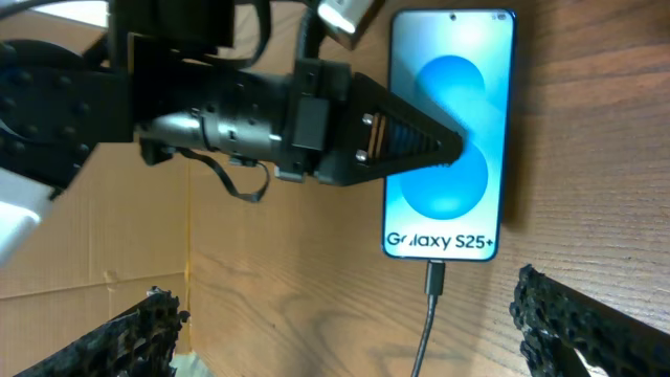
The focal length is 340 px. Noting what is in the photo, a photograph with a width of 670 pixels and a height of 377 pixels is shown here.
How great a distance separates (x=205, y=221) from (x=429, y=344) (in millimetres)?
633

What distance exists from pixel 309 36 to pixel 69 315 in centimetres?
88.9

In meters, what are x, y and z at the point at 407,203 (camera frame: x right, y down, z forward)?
(0.049, 0.011, 0.221)

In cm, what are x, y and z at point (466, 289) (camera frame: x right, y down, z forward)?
(10.5, 8.0, 26.5)

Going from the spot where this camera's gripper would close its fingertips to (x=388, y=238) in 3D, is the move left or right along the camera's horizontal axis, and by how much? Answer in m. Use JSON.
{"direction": "right", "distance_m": 0.038}

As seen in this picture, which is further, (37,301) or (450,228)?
(37,301)

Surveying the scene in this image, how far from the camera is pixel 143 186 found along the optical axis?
0.837 m

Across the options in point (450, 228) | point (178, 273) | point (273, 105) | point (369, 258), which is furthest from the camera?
point (178, 273)

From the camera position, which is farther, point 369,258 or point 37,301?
point 37,301

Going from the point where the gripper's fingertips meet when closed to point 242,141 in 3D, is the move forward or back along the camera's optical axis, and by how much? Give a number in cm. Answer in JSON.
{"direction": "forward", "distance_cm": 10.5}

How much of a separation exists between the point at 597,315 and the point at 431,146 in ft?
0.480

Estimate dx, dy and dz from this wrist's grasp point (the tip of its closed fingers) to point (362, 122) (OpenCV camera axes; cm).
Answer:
(1.8, -7.2, 9.8)

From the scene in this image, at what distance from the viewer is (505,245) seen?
24.2 centimetres

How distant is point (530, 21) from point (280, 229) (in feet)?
1.286

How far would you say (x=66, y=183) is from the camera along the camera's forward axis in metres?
0.174

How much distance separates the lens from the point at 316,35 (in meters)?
0.198

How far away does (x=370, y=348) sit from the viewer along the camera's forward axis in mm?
352

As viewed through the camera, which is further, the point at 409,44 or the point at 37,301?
the point at 37,301

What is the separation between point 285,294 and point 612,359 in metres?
0.467

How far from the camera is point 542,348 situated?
0.083 m

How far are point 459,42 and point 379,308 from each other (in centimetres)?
25.3

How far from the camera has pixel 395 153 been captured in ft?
0.663

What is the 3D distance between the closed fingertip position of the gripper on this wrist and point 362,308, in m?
0.285

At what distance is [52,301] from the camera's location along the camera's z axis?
73.7cm

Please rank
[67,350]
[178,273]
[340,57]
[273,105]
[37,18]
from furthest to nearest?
1. [178,273]
2. [37,18]
3. [340,57]
4. [273,105]
5. [67,350]

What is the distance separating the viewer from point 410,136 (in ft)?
0.661

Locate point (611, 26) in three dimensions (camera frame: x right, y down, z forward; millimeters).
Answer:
(162, -93, 194)
